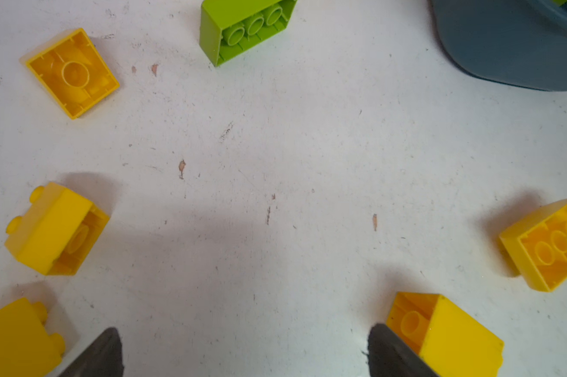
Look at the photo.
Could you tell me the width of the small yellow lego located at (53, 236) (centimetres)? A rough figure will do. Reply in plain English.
The small yellow lego located at (53, 236) measures 3 centimetres across.
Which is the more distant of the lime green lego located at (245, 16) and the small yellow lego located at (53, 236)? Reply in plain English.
Ranking the lime green lego located at (245, 16) and the small yellow lego located at (53, 236) by depth, the farther comes out as the lime green lego.
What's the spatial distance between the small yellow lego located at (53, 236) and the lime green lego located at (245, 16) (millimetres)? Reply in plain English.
The real-world distance between the small yellow lego located at (53, 236) and the lime green lego located at (245, 16) is approximately 144 millimetres.
